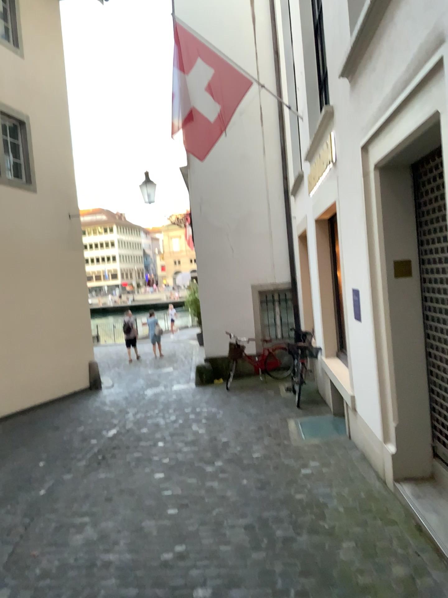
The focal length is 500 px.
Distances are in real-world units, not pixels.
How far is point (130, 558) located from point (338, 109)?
3825 millimetres

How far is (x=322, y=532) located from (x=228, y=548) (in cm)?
61

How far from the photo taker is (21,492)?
169 inches

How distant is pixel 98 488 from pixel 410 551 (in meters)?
2.59

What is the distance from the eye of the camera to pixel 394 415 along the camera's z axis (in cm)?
375

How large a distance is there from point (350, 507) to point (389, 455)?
1.57ft

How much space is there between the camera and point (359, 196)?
370 centimetres

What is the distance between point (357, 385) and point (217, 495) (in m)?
1.47

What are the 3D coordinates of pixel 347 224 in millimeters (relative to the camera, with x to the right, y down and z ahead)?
(1045, -571, 4191)

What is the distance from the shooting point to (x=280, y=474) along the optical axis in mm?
4422

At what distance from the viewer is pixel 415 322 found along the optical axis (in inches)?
141

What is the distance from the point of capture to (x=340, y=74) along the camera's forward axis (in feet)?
13.1

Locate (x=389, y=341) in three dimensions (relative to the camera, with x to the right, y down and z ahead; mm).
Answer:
(1251, 364, 3754)

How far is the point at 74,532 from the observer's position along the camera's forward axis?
3627mm

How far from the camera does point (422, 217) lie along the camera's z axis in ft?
11.6

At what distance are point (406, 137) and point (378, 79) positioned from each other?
471 millimetres

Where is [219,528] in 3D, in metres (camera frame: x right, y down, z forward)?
(-0.03, 1.62, 3.45)

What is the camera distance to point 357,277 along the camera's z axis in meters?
4.02
